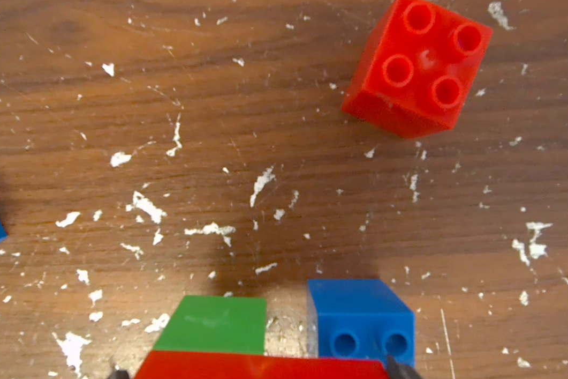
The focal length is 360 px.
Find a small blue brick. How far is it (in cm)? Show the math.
Pixel: (359, 318)
Endpoints: (309, 321), (414, 323)
Apparent size = √((414 − 309)² + (323 − 321)²) = 105 px
Actual size ≈ 3.3 cm
Depth = focal length × actual size ÷ apparent size = 360 × 3.3 ÷ 105 = 11.3 cm
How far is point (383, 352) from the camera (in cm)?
11.3
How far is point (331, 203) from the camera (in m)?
0.153
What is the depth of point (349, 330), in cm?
11.6
